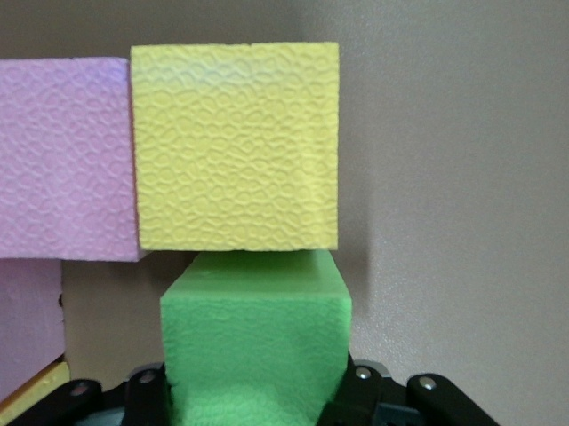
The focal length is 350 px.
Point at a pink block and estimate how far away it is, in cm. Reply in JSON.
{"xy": [68, 204], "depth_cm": 10.1}
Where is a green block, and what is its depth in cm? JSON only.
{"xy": [255, 323], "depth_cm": 10.4}
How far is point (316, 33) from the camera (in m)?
0.155
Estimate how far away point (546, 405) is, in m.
0.169
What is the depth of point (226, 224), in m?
0.101
